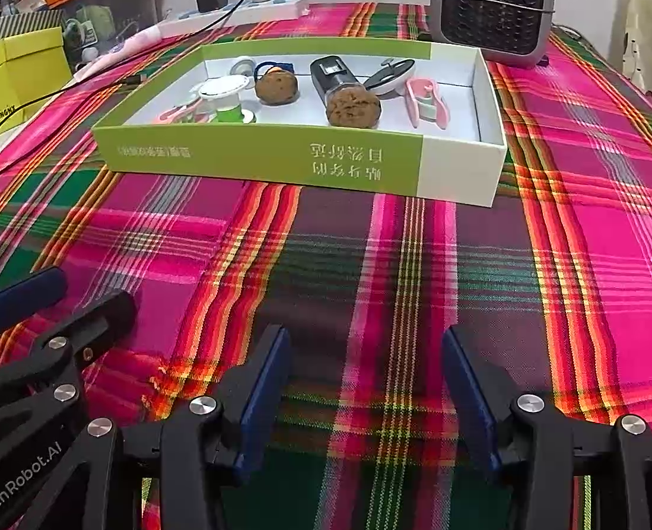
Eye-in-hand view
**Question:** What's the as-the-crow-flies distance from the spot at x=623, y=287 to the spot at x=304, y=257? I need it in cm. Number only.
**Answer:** 14.9

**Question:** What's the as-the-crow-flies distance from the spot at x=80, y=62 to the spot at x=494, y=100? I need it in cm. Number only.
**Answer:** 69.3

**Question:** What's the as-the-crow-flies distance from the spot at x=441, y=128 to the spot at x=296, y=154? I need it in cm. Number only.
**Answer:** 10.0

